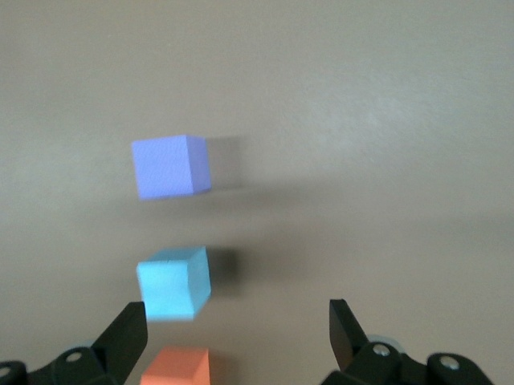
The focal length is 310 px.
* **the blue block at [173, 278] - width:** 8.2 cm.
* **deeper of the orange block at [177, 365] and the blue block at [173, 278]:** The orange block.
* **the orange block at [177, 365] / the blue block at [173, 278] distance:** 13.4 cm.
